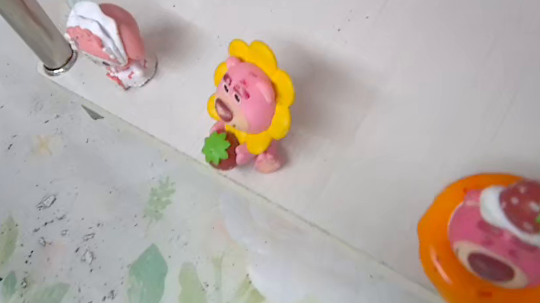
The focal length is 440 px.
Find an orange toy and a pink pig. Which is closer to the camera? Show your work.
Orange toy: pixel (498, 230), depth ~ 15.3 cm
Pink pig: pixel (103, 33), depth ~ 27.4 cm
Depths: 15.3 < 27.4
Closer: orange toy
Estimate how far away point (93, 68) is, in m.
0.34
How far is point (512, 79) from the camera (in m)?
0.24
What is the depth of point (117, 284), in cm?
32.4
